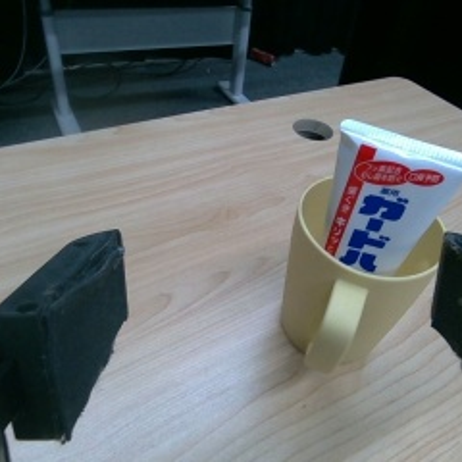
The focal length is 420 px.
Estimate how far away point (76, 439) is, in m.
0.23
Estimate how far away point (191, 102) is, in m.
1.77
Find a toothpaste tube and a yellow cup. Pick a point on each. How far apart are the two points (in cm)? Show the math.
Toothpaste tube: at (401, 176), depth ≈ 19.2 cm
Yellow cup: at (345, 305), depth ≈ 20.6 cm
Offset in the image plane ≈ 6.6 cm
Depth offset = 20.6 - 19.2 = 1.4 cm
Distance = √(offset in the image plane² + depth offset²) = √(6.6² + 1.4²) = 6.7 cm
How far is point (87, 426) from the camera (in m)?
0.24
